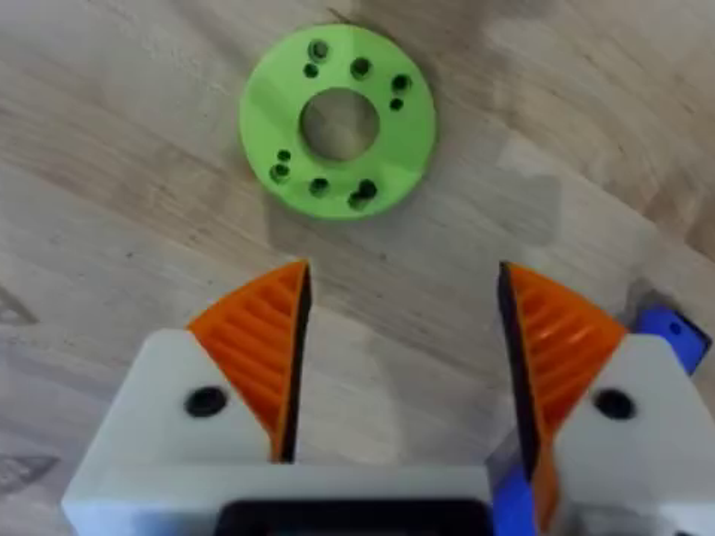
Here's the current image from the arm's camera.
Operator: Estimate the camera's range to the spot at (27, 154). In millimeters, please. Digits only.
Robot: 267
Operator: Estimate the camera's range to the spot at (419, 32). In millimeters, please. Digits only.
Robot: 248
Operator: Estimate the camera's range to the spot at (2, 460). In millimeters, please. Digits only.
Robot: 347
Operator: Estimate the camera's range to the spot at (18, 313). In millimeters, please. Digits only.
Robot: 303
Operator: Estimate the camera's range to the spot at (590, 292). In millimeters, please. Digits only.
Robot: 313
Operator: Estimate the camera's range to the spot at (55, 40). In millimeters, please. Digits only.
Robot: 246
